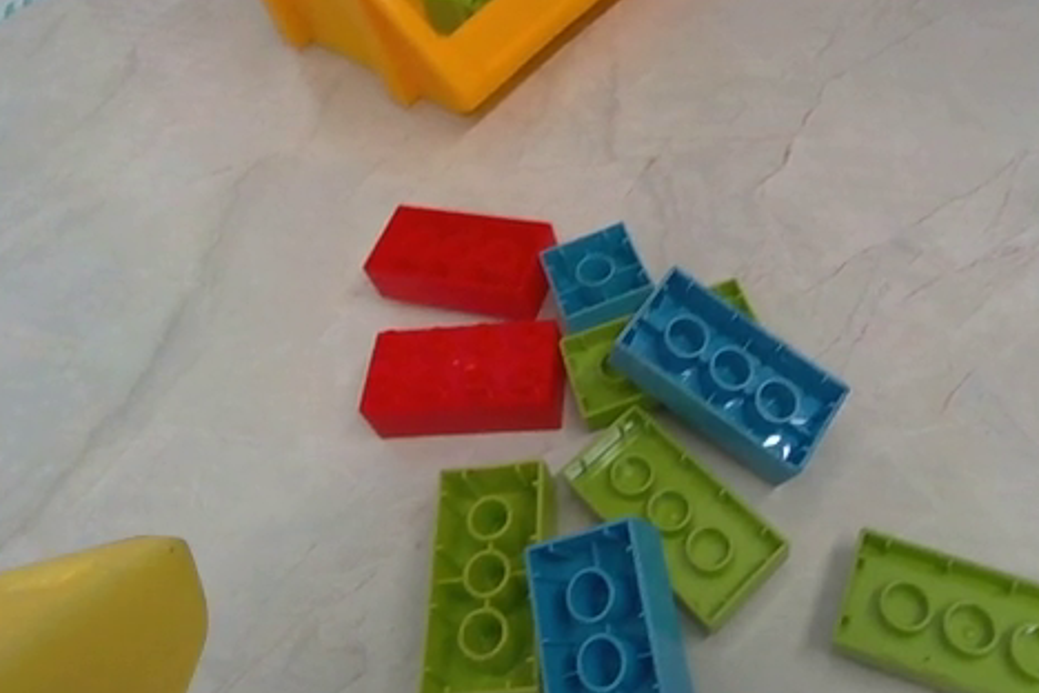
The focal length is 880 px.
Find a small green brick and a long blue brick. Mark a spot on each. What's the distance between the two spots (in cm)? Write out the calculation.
Small green brick: at (496, 507), depth ≈ 25.2 cm
Long blue brick: at (727, 378), depth ≈ 26.0 cm
Offset across the image ≈ 7.7 cm
Depth offset = 26.0 − 25.2 = 0.8 cm
Total distance = √(offset across the image² + depth offset²) = √(7.7² + 0.8²) = 7.7 cm
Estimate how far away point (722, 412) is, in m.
0.254
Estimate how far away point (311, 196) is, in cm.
37.7
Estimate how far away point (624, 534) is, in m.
0.224
